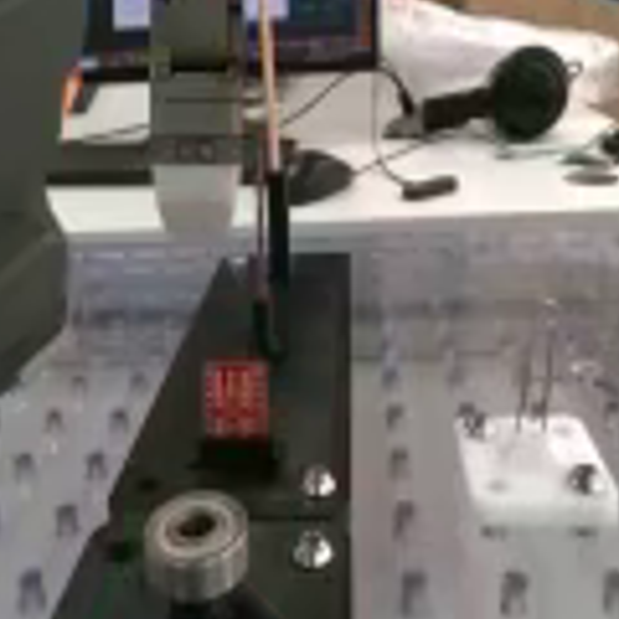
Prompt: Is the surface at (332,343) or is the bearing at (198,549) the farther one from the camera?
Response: My answer is the surface at (332,343).

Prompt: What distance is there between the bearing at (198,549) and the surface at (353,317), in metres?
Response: Close to 0.177m.

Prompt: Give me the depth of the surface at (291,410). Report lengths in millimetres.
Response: Somewhere near 238mm.

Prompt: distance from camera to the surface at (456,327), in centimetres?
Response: Its depth is about 30.6cm.

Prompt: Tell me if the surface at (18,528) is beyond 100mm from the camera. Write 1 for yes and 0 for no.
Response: 1

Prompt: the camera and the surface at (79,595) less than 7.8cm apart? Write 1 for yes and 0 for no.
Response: 0

